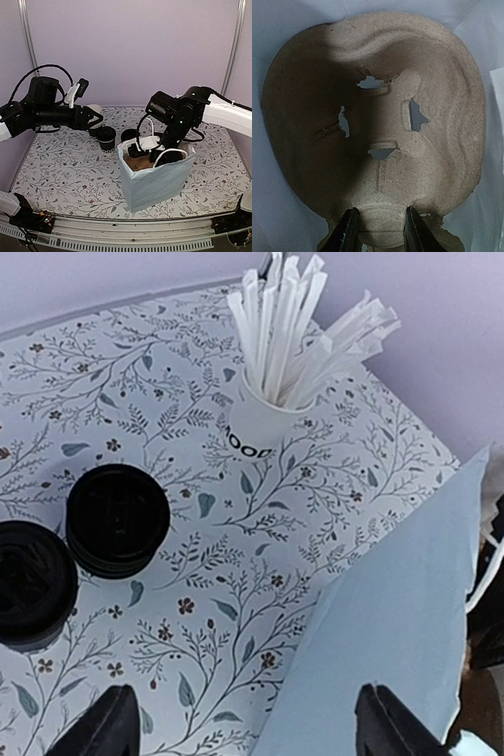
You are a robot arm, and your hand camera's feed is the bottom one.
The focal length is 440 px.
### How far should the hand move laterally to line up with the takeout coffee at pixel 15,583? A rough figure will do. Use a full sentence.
The horizontal offset in the image from the tool tip to the takeout coffee at pixel 15,583 is 0.15 m left.

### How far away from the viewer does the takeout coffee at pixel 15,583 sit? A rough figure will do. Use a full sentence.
Looking through the camera, the takeout coffee at pixel 15,583 is about 0.25 m away.

